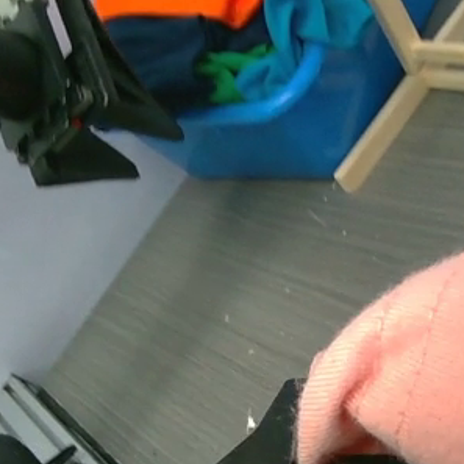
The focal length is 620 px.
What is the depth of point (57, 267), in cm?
74.2
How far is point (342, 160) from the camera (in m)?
0.58
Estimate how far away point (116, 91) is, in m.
0.42
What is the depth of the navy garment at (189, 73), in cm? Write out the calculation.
Actual span ≈ 7.3 cm
Endpoints: (187, 18), (191, 108)
Span in pixels = √((191 − 187)² + (108 − 18)²) = 90 px
Depth = focal length × actual span / span in pixels = 620 × 7.3 / 90 = 50.3 cm
